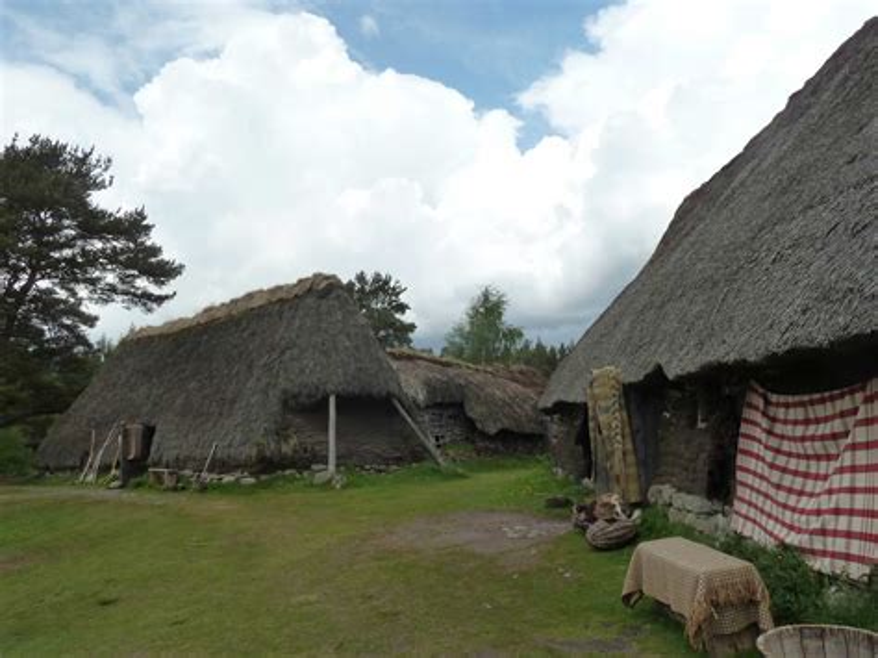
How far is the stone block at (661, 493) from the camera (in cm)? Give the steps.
Edge pixels: (647, 492), (676, 492)
Real size: about 37.8 cm
Size in the image = 676 - 647 = 29 px
Focal length: about 710 px
Distance = focal length * real size / size in the image = 710 * 37.8 / 29 = 925.4 cm
